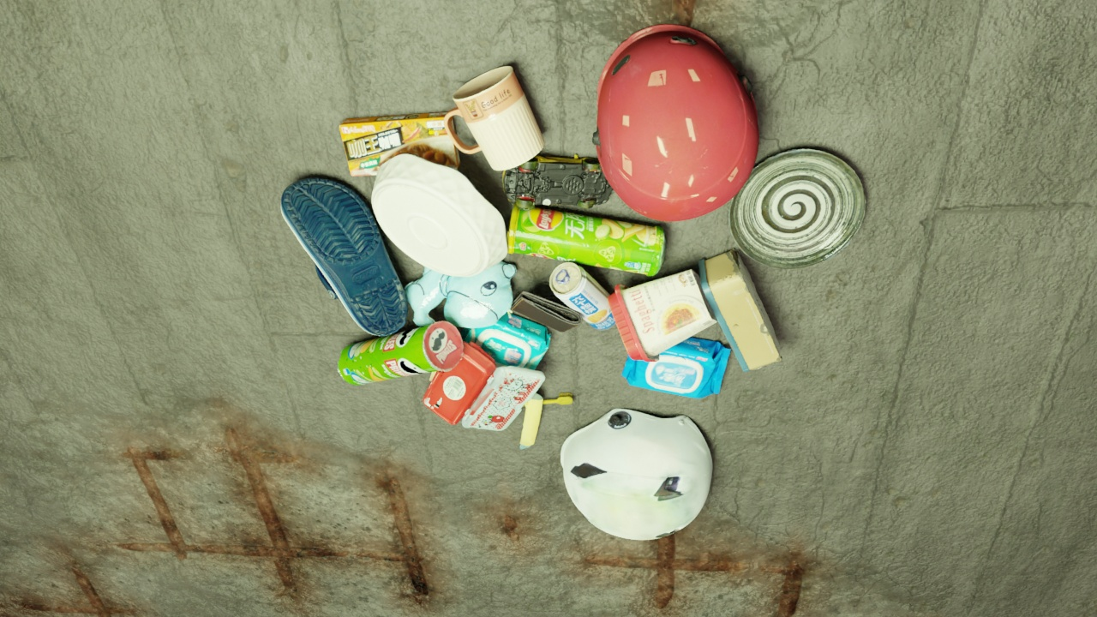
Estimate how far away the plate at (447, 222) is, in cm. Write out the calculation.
Edges: (382, 163), (487, 268)
True size across the view ≈ 20.3 cm
Size in pixels = √((487 − 382)² + (268 − 163)²) = 148 px
Focal length ≈ 790 px
Depth = focal length × true size ÷ size in pixels = 790 × 20.3 ÷ 148 = 108.4 cm
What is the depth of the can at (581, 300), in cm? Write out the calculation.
Edges: (552, 270), (614, 322)
True size across the view ≈ 11.6 cm
Size in pixels = √((614 − 552)² + (322 − 270)²) = 81 px
Depth = focal length × true size ÷ size in pixels = 790 × 11.6 ÷ 81 = 113.1 cm
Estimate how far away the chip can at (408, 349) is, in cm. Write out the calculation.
Edges: (339, 372), (463, 341)
True size across the view ≈ 19.4 cm
Size in pixels = √((463 − 339)² + (372 − 341)²) = 128 px
Depth = focal length × true size ÷ size in pixels = 790 × 19.4 ÷ 128 = 119.7 cm
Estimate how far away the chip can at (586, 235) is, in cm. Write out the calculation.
Edges: (508, 227), (664, 252)
True size across the view ≈ 22.1 cm
Size in pixels = √((664 − 508)² + (252 − 227)²) = 158 px
Depth = focal length × true size ÷ size in pixels = 790 × 22.1 ÷ 158 = 110.5 cm
